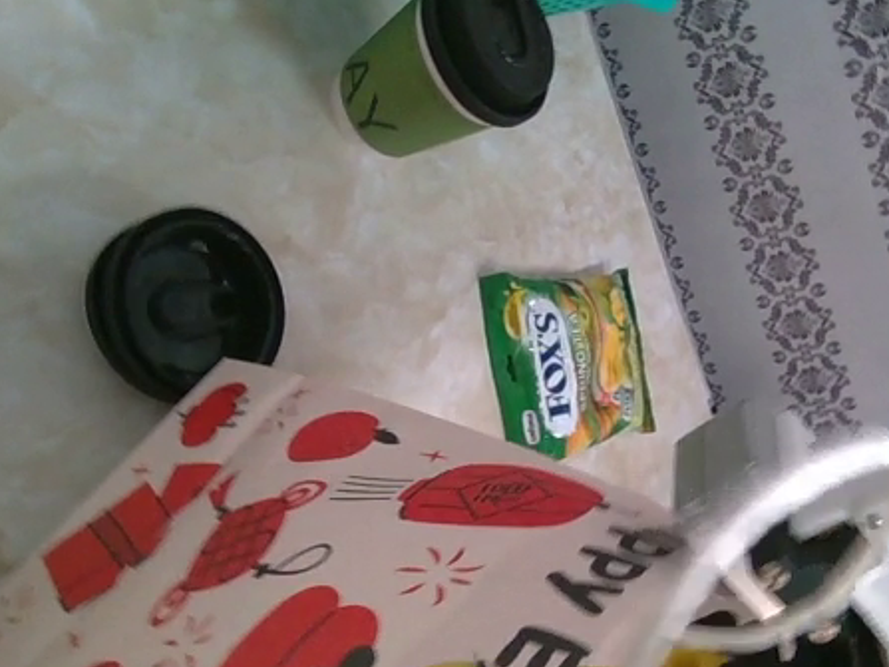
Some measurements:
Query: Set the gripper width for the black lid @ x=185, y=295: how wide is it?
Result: about 3.6 in
